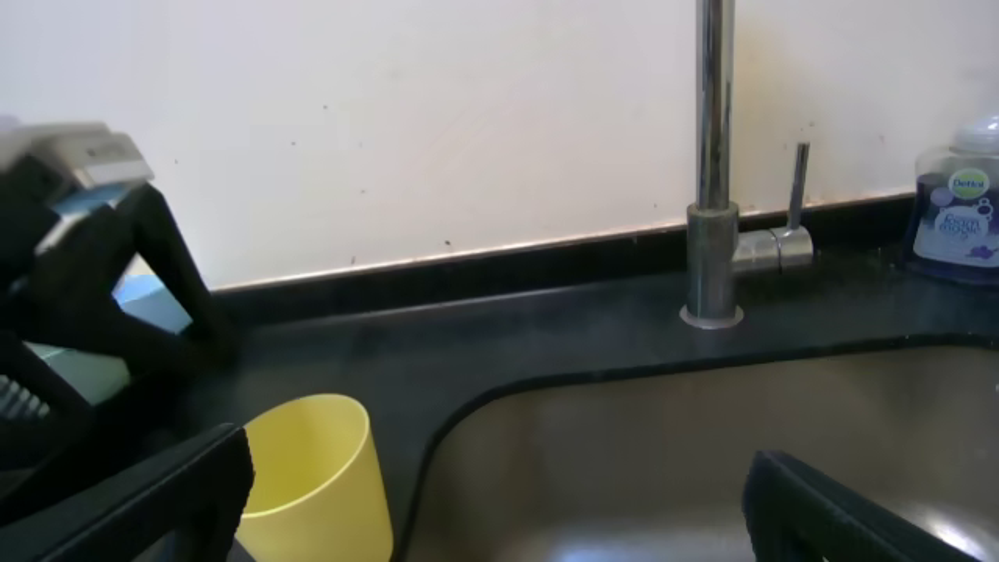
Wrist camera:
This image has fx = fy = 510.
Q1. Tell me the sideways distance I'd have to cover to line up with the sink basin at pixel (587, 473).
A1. right by 6.7 centimeters

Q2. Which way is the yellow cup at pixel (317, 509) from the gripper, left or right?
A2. left

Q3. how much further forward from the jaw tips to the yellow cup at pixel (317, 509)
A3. 7.1 centimeters

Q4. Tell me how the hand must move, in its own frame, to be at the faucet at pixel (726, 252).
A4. right by 16.0 centimeters / down by 7.7 centimeters / forward by 26.9 centimeters

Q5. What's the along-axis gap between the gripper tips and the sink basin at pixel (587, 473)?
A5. 21.3 centimeters

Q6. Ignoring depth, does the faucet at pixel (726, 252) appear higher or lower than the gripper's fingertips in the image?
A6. higher

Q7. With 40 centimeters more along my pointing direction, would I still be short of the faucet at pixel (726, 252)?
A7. no

